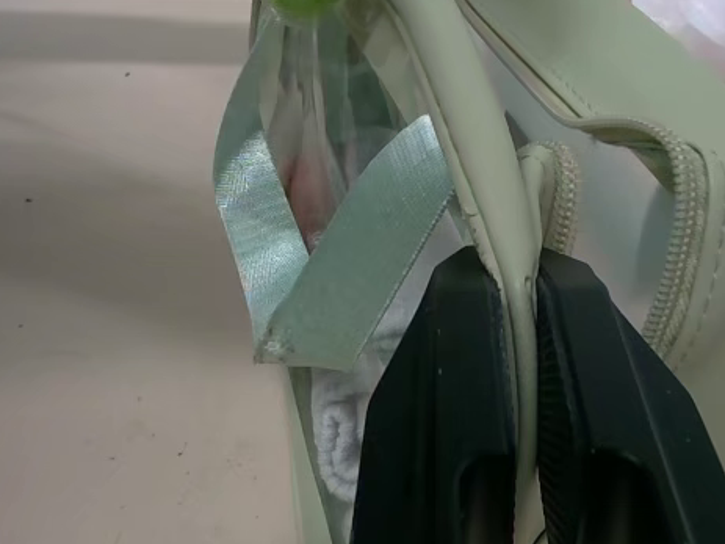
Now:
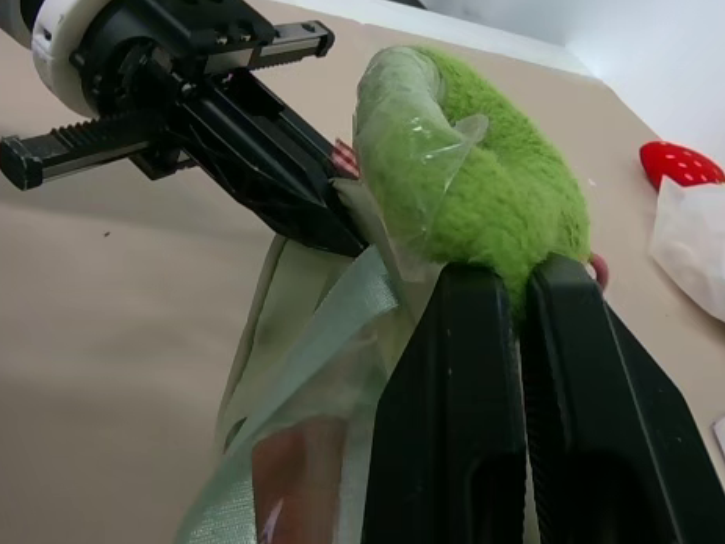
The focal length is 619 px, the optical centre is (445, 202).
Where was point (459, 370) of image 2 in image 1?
on the gripper
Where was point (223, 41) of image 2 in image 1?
out of view
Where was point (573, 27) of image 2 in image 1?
out of view
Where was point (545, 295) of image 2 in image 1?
on the gripper
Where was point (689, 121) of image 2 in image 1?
out of view
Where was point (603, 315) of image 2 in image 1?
on the gripper
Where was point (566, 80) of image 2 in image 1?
out of view
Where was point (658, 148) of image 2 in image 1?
out of view
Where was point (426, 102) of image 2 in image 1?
out of view
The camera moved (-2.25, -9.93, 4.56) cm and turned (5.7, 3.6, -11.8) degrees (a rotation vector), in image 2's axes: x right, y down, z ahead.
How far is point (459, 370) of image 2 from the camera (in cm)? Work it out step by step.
Same point in image 1: it moves with the camera, so can't triangulate
Estimated depth: about 6.4 cm
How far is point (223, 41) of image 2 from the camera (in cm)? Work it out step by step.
Same point in image 1: out of view, so can't triangulate
Estimated depth: about 18.4 cm
